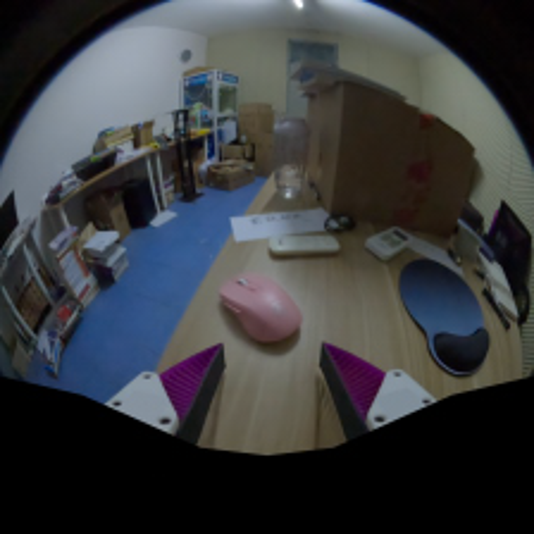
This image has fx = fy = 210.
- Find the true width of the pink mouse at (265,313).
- Approx. 0.060 metres
